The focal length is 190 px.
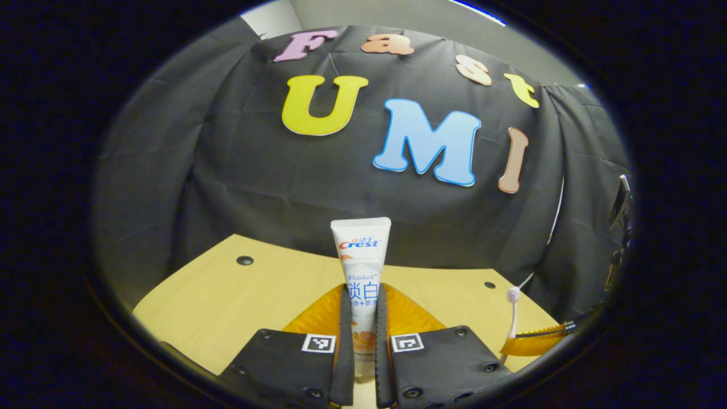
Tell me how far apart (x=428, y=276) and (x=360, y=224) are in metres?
0.626

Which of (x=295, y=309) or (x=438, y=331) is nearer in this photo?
(x=438, y=331)

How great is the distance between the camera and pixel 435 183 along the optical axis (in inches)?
24.45

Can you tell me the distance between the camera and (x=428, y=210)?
64.2 centimetres

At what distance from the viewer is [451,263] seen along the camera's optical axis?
699 mm

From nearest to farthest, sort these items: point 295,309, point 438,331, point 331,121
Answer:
point 438,331 < point 295,309 < point 331,121

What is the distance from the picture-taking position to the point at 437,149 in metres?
0.583

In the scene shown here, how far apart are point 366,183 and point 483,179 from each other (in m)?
0.477

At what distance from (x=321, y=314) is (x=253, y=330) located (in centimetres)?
31.6

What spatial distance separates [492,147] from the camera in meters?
0.572

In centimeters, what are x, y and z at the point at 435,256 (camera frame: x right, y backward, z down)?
(29.6, -68.8, 22.0)

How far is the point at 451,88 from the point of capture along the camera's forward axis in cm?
52.7

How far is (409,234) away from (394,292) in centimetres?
55.8

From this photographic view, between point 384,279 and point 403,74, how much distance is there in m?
0.874

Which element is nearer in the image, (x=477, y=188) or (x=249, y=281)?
(x=249, y=281)

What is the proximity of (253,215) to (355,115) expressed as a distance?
23.35 inches

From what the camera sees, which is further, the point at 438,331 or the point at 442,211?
the point at 442,211

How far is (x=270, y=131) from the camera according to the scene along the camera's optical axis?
1.893 ft

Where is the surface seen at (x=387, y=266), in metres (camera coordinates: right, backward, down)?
(0.091, -0.658, 0.245)

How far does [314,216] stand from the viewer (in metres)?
0.650

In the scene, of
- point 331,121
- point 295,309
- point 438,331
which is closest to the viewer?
point 438,331

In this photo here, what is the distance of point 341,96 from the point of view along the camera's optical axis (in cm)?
54.8

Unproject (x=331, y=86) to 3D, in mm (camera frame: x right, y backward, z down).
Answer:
(-126, -546, -542)
